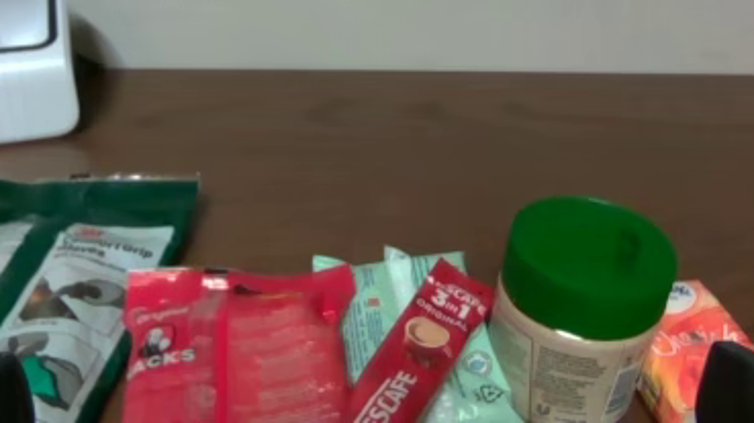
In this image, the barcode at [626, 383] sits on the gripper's right.
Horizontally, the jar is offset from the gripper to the right.
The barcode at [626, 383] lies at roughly 0.27 meters from the camera.
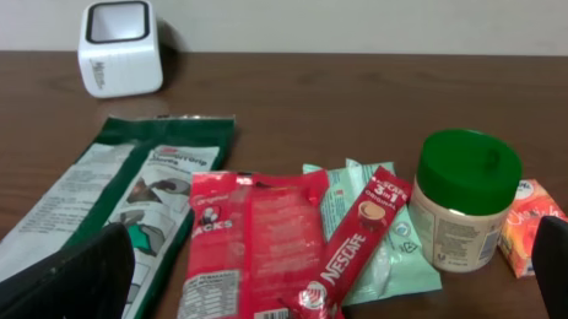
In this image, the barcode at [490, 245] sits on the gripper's right.
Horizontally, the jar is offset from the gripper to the right.
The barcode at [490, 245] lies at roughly 0.27 meters from the camera.
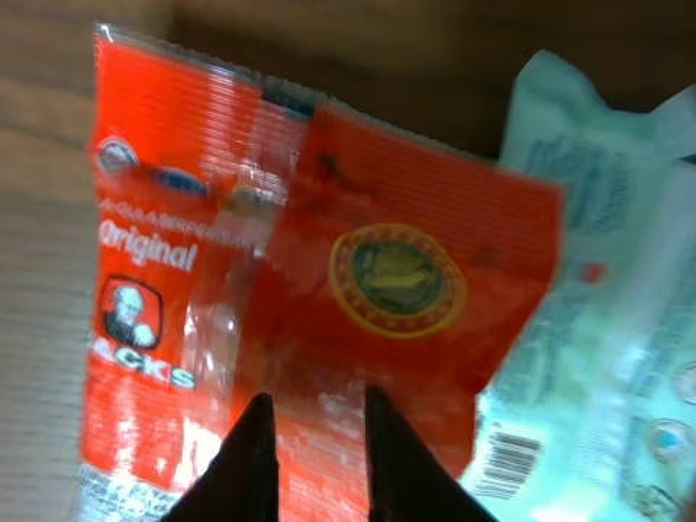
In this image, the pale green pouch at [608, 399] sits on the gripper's right.
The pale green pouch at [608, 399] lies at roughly 0.12 meters from the camera.
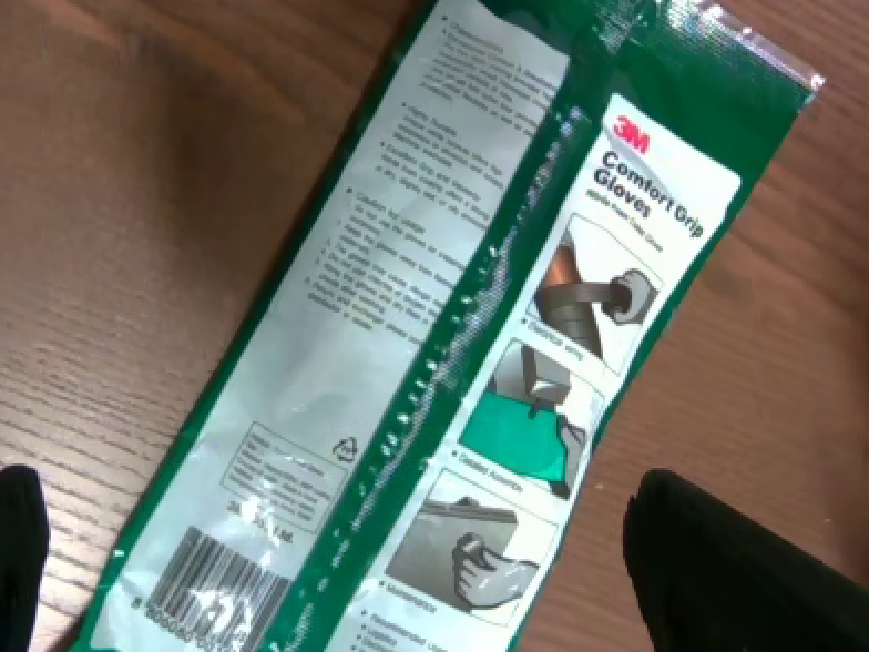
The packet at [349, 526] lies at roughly 0.23 meters from the camera.
